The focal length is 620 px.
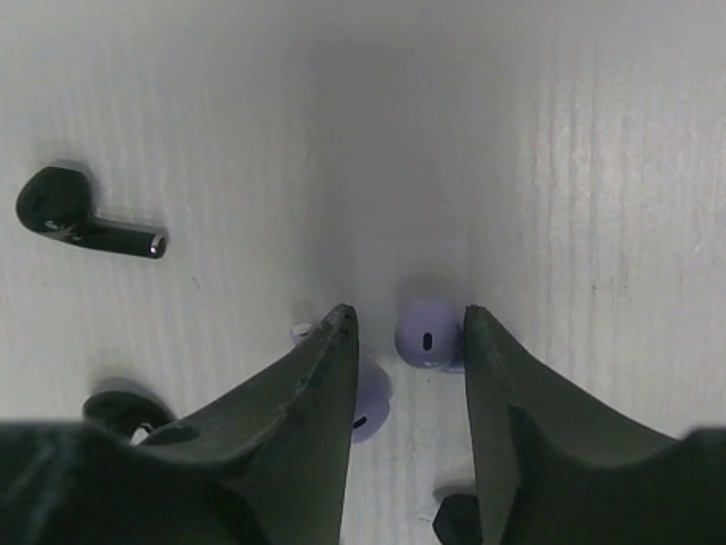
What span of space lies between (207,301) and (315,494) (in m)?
0.08

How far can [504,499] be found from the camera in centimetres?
8.4

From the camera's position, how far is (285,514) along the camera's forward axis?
0.07m

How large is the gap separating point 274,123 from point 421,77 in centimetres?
3.5

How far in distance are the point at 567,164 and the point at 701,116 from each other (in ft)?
0.10

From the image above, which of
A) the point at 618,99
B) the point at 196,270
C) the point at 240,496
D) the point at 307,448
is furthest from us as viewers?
the point at 196,270

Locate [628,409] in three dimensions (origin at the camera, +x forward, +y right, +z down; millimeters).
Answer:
(156, 69, 36)

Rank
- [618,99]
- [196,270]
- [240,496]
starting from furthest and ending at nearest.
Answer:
[196,270] → [618,99] → [240,496]

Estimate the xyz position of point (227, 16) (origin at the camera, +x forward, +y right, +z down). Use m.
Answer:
(0.135, -0.029, -0.056)

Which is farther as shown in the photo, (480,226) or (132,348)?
(132,348)

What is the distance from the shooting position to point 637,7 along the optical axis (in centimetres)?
12.5

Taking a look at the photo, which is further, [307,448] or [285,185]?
[285,185]

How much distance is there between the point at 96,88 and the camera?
0.472 feet

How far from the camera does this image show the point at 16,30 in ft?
0.46

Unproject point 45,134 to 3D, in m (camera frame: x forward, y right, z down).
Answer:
(0.149, -0.074, -0.032)

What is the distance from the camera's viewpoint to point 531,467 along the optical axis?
0.214ft

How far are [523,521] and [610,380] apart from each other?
96 millimetres

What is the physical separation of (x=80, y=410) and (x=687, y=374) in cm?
16.0

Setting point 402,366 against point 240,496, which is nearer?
point 240,496

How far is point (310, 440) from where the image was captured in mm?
85

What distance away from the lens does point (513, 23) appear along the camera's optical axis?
12.9cm

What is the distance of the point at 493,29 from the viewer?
12.9 centimetres

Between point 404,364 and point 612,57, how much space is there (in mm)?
88
